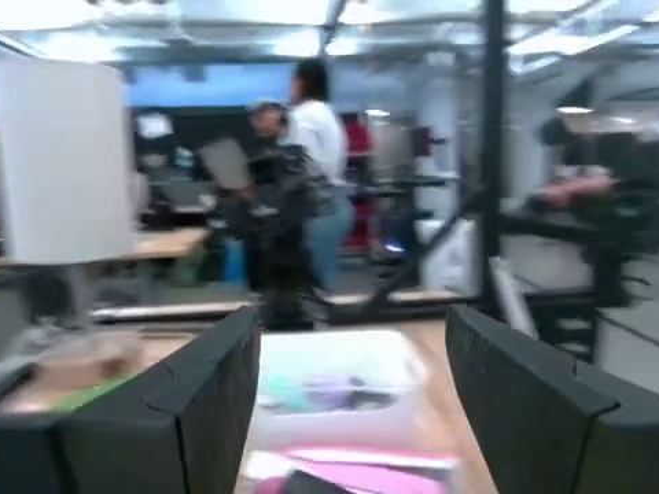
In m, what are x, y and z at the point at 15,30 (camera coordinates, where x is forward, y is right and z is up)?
(4.294, -3.117, 2.147)

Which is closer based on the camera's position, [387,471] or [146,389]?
[146,389]

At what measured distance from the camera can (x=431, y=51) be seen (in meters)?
4.660

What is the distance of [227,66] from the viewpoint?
15.857 ft

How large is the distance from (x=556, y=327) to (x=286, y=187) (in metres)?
0.618

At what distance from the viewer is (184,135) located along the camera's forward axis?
14.803ft

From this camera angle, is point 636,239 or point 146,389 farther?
point 636,239

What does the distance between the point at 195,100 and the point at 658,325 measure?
4.675 metres

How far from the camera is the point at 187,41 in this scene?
477.2 centimetres

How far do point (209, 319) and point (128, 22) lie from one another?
4.890m

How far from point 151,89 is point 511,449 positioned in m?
5.384

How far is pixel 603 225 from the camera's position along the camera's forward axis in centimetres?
84.1

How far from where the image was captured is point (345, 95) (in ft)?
15.501

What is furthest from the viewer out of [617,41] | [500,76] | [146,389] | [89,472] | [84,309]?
[617,41]

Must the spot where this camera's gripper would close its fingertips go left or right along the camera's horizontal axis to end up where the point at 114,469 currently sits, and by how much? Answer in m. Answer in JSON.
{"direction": "left", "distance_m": 0.028}

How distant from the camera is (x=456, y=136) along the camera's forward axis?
4729 millimetres

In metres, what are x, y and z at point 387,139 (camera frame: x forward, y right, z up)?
(4.578, 0.591, 1.101)

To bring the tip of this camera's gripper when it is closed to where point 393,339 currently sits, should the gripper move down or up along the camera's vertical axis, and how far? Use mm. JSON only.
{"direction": "down", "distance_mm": 90}

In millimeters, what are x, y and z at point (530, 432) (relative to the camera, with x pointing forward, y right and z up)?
(73, 33, -31)

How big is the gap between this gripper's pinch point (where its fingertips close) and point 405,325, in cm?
72.8

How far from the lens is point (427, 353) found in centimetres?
68.8

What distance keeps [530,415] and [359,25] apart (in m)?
5.103

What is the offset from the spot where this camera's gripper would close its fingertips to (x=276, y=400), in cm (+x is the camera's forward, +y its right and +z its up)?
(38.5, -6.7, -15.2)

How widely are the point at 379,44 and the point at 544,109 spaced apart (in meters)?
1.820

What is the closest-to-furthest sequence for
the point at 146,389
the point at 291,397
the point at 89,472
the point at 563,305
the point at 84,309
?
1. the point at 89,472
2. the point at 146,389
3. the point at 291,397
4. the point at 84,309
5. the point at 563,305

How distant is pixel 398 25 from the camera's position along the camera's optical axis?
4583mm

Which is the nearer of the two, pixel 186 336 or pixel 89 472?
pixel 89 472
